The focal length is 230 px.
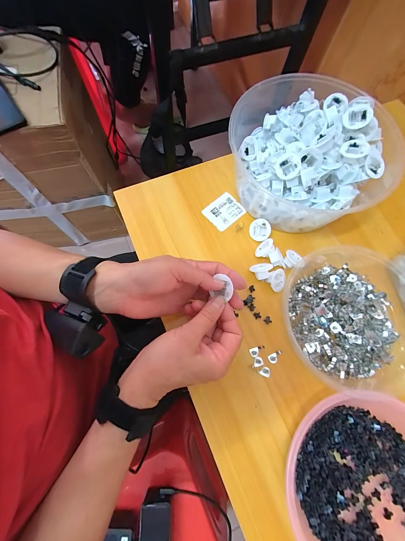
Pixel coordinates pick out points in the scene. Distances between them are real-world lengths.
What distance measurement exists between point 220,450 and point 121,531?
0.301 metres

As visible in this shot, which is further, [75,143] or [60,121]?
[75,143]

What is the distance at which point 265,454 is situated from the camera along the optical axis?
0.918ft

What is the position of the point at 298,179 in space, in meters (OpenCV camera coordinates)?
(0.134, -0.128, 0.324)

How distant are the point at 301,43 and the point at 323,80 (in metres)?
0.353

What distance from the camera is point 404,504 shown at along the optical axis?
0.877ft

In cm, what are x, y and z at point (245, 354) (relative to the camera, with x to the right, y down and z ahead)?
(5.8, 11.4, 31.5)

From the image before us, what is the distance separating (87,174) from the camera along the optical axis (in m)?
0.580

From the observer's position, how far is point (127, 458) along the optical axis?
0.214 m

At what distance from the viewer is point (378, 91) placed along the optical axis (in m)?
0.524

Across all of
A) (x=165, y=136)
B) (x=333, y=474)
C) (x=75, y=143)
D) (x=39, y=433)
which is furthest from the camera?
(x=165, y=136)

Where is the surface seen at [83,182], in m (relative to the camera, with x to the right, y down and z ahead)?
(-0.310, -0.228, 0.601)

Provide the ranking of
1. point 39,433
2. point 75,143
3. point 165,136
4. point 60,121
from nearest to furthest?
point 39,433
point 60,121
point 75,143
point 165,136

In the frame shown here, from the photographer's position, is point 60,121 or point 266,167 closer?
point 266,167

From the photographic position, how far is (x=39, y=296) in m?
0.251

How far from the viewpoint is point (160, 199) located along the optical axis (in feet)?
1.234

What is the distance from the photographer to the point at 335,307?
12.62 inches

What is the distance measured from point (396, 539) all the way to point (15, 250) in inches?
20.70

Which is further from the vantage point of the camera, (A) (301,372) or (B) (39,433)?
(A) (301,372)

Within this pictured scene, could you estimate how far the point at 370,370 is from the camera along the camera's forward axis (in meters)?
0.301

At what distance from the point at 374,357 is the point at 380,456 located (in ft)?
0.371

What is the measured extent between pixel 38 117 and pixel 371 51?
0.769m

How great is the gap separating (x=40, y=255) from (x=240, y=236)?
261 mm
